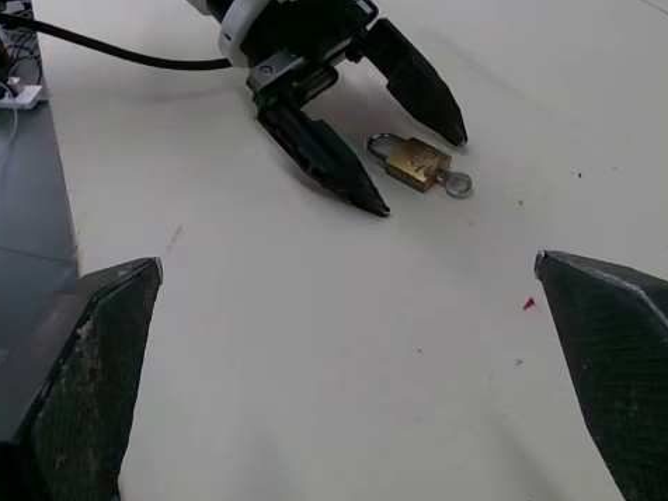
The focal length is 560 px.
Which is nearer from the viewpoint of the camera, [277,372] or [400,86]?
[277,372]

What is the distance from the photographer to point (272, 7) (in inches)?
9.43

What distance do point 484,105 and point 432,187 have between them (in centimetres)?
6.8

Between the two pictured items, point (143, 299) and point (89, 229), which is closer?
point (143, 299)

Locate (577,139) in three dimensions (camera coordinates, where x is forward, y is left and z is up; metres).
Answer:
(0.278, -0.119, 0.055)

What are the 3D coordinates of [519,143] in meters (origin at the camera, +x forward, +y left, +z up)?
(0.277, -0.091, 0.053)

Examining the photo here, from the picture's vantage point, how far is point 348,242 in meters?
0.241

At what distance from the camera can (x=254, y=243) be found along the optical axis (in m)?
0.241

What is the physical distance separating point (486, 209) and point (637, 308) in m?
0.179

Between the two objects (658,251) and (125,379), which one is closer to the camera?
(125,379)

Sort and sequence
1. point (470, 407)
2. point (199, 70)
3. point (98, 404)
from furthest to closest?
point (199, 70), point (470, 407), point (98, 404)

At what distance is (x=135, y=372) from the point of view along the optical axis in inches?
3.47

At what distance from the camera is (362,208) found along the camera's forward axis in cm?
25.1

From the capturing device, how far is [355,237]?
0.796 ft

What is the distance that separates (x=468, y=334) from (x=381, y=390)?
4.0 cm

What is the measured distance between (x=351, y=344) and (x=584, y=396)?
0.125 meters

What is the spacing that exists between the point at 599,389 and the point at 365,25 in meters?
0.212

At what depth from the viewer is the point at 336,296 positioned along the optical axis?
225 mm

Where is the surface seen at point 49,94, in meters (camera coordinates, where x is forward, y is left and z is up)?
(0.309, 0.166, 0.091)

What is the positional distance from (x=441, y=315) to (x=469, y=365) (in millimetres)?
23

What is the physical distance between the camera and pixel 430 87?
267mm

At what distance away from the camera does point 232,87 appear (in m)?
0.307

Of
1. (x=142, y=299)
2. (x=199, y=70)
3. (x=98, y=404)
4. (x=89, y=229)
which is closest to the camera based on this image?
(x=98, y=404)
